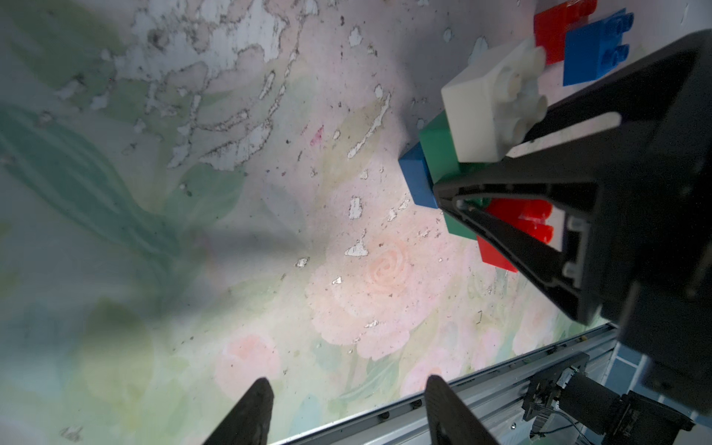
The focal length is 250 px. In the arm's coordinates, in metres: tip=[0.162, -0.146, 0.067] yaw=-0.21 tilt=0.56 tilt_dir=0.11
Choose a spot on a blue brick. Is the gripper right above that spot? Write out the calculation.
Blue brick: at (414, 167)
Spot straight below the gripper: (298, 307)
Gap right in the picture ~ 0.070 m
Gap up in the picture ~ 0.070 m
Picture right, in the arm's axes = (cos(yaw), sin(yaw)) = (cos(-0.21), sin(-0.21)) = (0.978, -0.208)
Picture up, in the arm's axes = (-sin(yaw), cos(yaw)) = (0.208, 0.978)
Move = gap right * picture right + gap up * picture up = 0.070 * (0.978, -0.208) + 0.070 * (0.208, 0.978) = (0.083, 0.054) m
New position = tip + move = (0.162, -0.146) + (0.083, 0.054) = (0.245, -0.092) m
Length of the move = sqrt(0.083**2 + 0.054**2) = 0.099 m
Lined up (within 0.02 m)? 0.099 >= 0.02, so no
